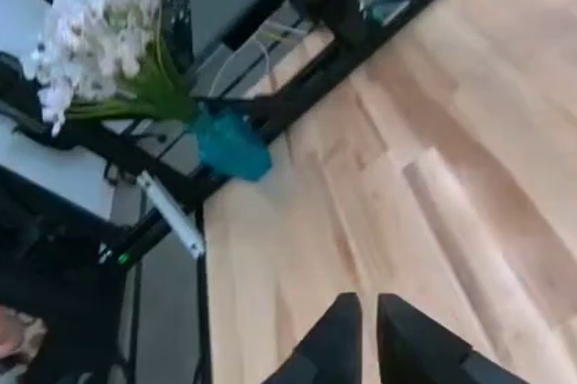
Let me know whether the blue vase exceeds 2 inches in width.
Yep
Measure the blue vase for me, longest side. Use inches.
Approximately 4.8 inches
